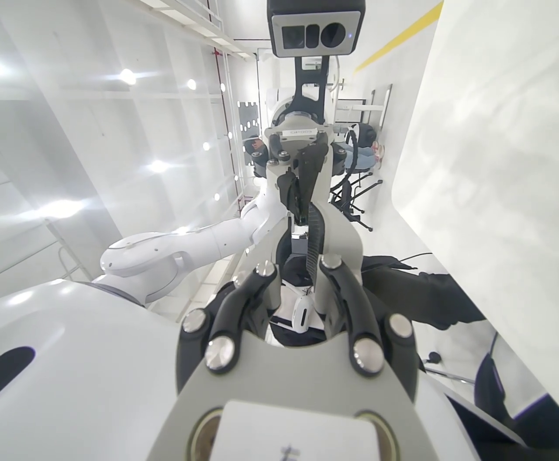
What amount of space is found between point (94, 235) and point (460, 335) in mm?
5055

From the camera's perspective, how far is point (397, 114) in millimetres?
2102

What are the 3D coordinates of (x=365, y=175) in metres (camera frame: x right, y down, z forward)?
(1.035, -0.604, 2.898)

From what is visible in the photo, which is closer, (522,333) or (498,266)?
(522,333)

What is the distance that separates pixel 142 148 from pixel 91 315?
485.9cm

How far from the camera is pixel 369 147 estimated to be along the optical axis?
2675 millimetres

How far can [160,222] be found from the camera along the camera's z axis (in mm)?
4330

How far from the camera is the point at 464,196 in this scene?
0.26 m

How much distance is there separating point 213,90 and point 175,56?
1.24 meters

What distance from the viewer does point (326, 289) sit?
0.280ft

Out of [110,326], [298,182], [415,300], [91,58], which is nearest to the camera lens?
[298,182]

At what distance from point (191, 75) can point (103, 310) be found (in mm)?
6382

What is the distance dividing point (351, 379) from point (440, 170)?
0.35 metres

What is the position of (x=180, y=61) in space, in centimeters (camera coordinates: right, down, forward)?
(-273.8, -362.9, 458.6)

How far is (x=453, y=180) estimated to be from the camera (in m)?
0.28

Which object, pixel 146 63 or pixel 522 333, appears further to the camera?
pixel 146 63

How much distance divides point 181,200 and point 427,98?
17.752 feet

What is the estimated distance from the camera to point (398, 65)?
6.974 feet

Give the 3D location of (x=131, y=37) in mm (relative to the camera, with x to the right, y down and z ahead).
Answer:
(-3083, -3341, 3630)

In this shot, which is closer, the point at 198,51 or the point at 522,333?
the point at 522,333

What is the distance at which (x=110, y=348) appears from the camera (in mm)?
225

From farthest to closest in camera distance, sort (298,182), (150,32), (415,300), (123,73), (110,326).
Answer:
(150,32) > (123,73) > (415,300) > (110,326) > (298,182)

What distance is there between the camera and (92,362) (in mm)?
208
